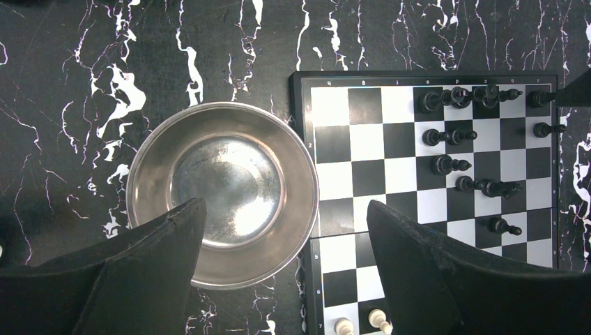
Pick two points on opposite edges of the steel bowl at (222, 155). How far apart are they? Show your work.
Real size: about 13.8 cm
Opposite edges: (157, 127), (294, 256)
Size in pixels = sqrt((294 - 157)^2 + (256 - 127)^2) = 188 px
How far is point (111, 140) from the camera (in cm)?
24.0
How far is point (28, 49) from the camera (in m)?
0.23
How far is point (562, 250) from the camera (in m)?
0.34
